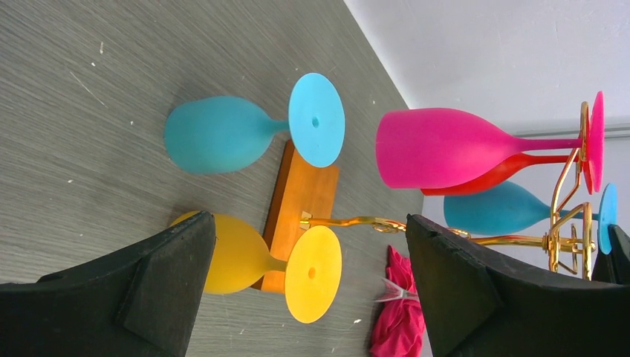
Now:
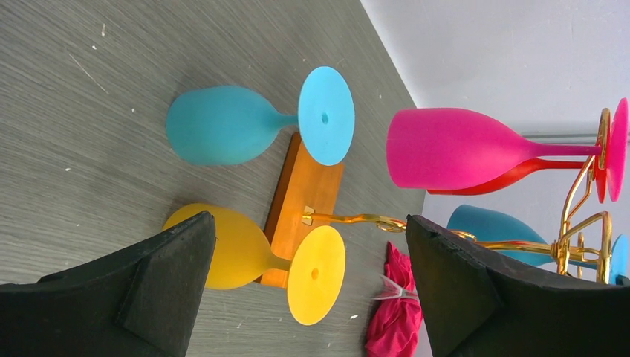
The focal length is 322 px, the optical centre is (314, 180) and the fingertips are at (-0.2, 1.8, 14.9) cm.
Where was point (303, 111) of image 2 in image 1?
[293, 116]
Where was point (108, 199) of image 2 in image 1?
[109, 209]
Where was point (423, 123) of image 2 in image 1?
[410, 124]
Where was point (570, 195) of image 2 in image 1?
[557, 187]
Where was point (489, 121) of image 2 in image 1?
[475, 119]
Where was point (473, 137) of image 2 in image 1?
[459, 136]
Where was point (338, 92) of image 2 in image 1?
[327, 97]
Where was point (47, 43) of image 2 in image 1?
[49, 62]
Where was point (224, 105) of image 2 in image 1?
[219, 114]
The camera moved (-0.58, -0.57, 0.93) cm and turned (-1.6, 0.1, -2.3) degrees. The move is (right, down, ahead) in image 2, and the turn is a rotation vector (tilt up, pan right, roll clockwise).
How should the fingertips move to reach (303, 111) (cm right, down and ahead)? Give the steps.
Same point in image 1: (293, 116)
Lens distortion: small
Without the rotation = (293, 116) rotated by (1.6, -0.1, 2.3) degrees = (295, 106)
Shift in x = 295 - 303 = -8 px, too small to triangulate
Estimated depth ~ 22.4 cm
Right of the camera = (x - centre x) * depth / focal length = (303 - 314) * 22.4 / 322 = -0.8 cm
Down from the camera = (y - centre y) * depth / focal length = (111 - 180) * 22.4 / 322 = -4.8 cm
From the fingertips = (right, down, depth) - fingertips = (-0.8, -4.8, 22.4) - (-0.2, 1.8, 14.9) = (-0.6, -6.6, 7.5) cm
Between the fingers? no
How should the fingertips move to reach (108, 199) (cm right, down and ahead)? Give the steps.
Same point in image 1: (109, 209)
Lens distortion: small
Without the rotation = (109, 209) rotated by (1.6, -0.1, 2.3) degrees = (108, 192)
Shift in y = 192 - 199 = -7 px, too small to triangulate
Estimated depth ~ 27.3 cm
Right of the camera ~ -17.7 cm
Down from the camera ~ 1.6 cm
From the fingertips = (right, down, depth) - fingertips = (-17.7, 1.6, 27.3) - (-0.2, 1.8, 14.9) = (-17.5, -0.2, 12.4) cm
Between the fingers? no
